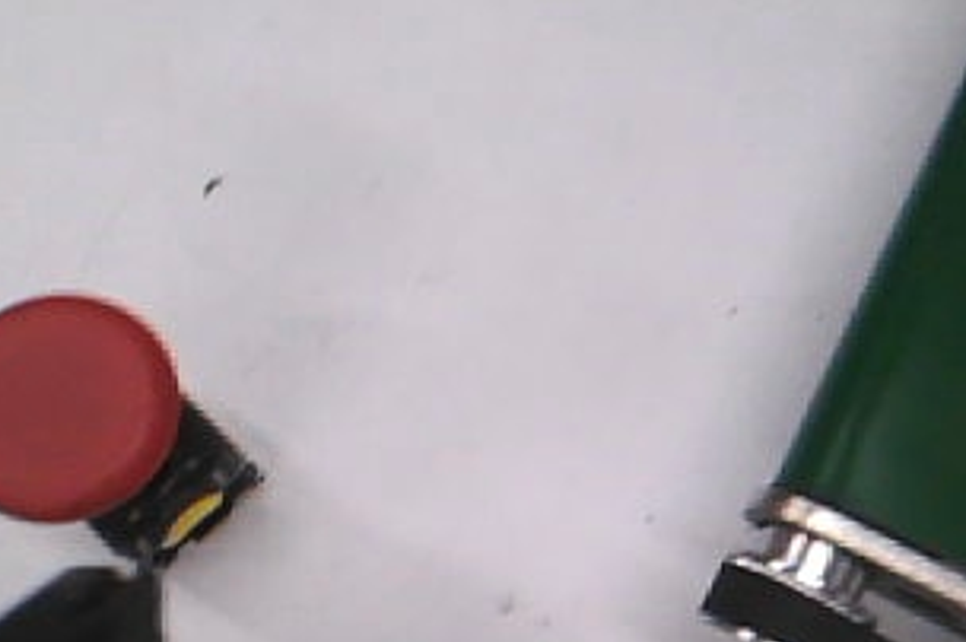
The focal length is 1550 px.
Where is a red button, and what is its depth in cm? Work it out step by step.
Pixel: (58, 405)
Opposite edges: (58, 297), (58, 519)
Apparent size = 519 - 297 = 222 px
True size: about 3.7 cm
Distance = focal length * true size / apparent size = 1550 * 3.7 / 222 = 25.8 cm
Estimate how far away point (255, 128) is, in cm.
34.7
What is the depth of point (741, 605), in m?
0.25
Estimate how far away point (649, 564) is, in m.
0.32
